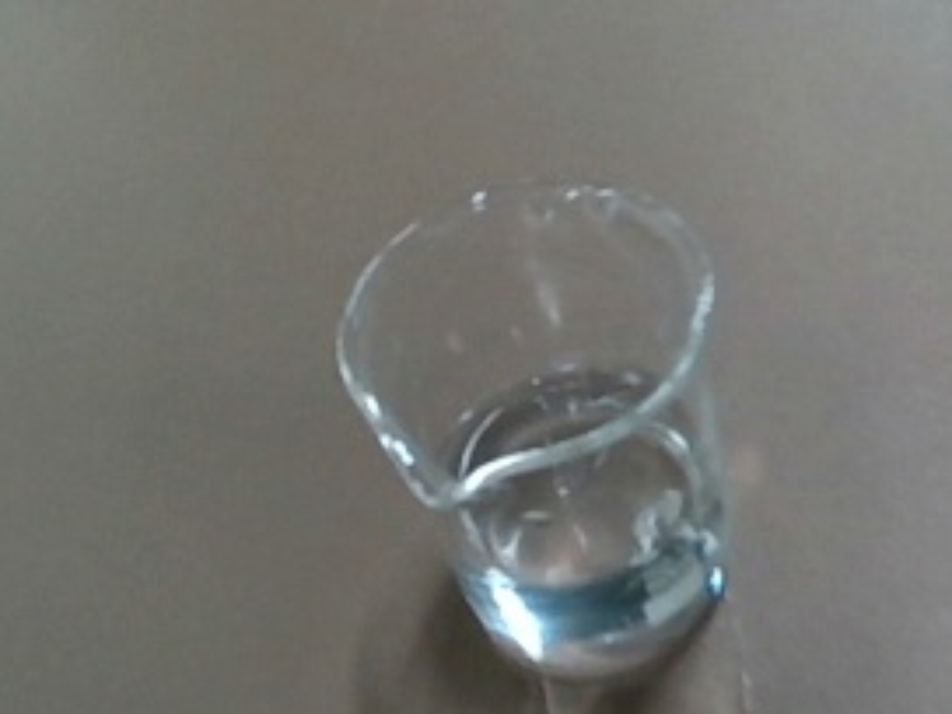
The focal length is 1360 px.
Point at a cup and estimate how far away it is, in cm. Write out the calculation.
Pixel: (523, 337)
Edge pixels: (378, 443), (713, 422)
Size in pixels = sqrt((713 - 378)**2 + (443 - 422)**2) = 336 px
Physical size ~ 5.5 cm
Depth = focal length * physical size / size in pixels = 1360 * 5.5 / 336 = 22.3 cm
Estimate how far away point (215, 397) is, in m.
0.246
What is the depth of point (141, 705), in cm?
21.1
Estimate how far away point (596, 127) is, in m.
0.277
